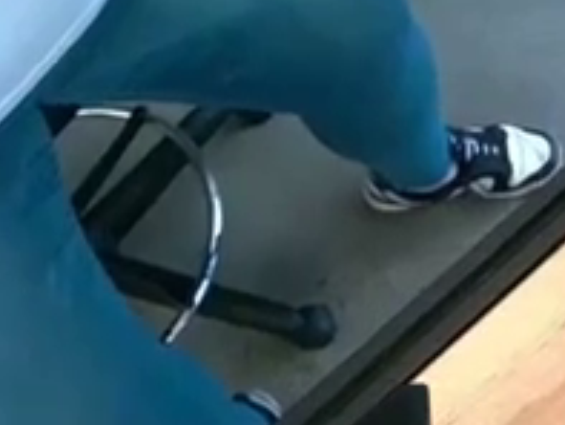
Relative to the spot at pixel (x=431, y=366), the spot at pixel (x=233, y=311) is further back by 0.93 m.
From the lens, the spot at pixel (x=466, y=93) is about 1.36 m away.
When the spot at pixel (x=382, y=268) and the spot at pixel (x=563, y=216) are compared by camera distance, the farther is the spot at pixel (x=382, y=268).
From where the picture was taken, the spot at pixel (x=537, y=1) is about 1.40 m away.
